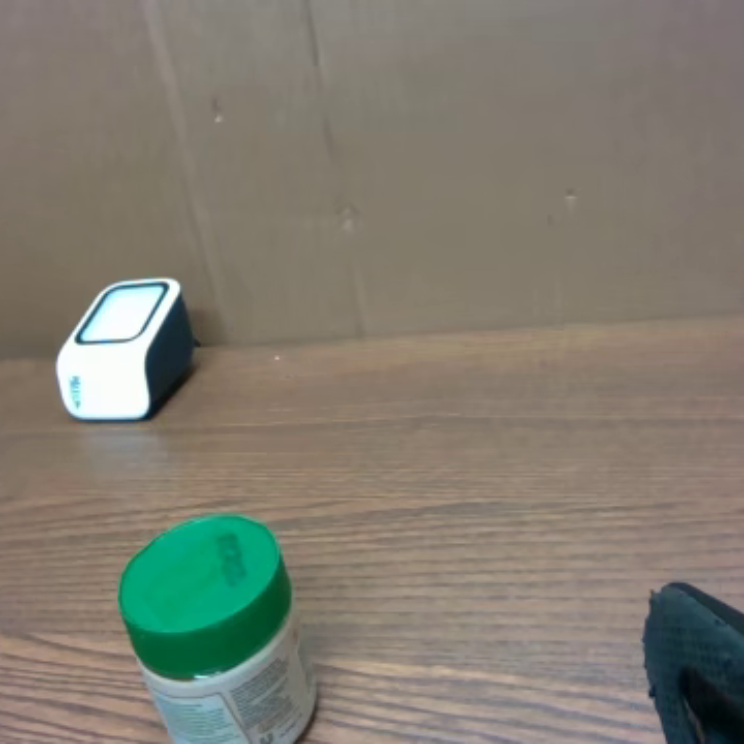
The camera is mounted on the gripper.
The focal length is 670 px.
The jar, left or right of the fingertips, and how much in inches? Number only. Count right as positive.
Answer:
-1.9
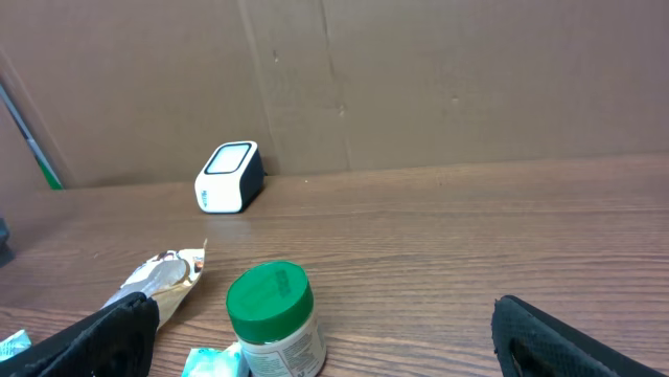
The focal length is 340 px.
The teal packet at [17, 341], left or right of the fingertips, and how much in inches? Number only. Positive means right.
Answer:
-13.0
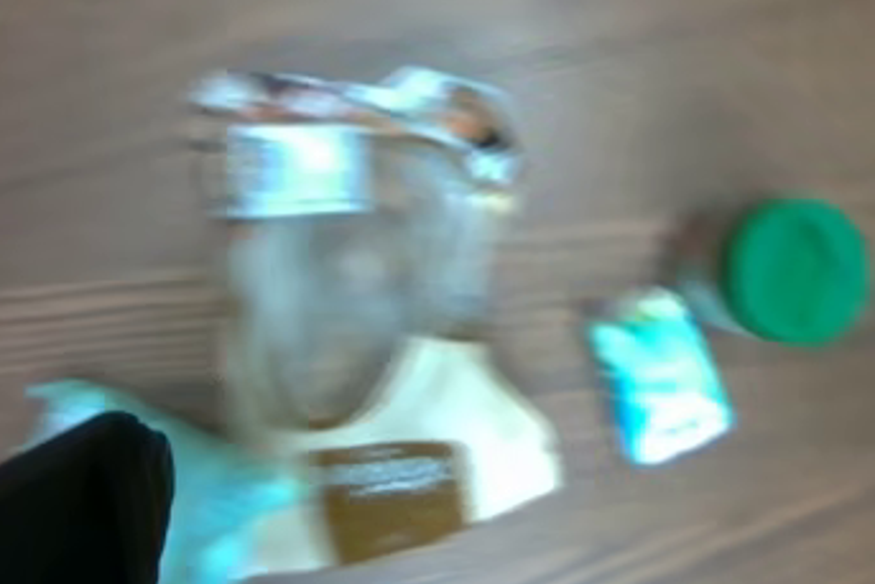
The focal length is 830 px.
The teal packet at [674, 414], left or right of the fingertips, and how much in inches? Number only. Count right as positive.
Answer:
2.3
